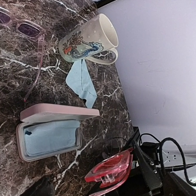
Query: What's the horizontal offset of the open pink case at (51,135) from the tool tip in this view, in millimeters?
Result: Left: 115mm
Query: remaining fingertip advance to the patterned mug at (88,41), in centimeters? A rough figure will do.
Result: Approximately 29cm
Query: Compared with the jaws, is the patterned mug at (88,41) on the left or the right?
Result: Left
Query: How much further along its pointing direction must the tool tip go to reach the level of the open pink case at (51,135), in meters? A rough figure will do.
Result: Approximately 0.17m
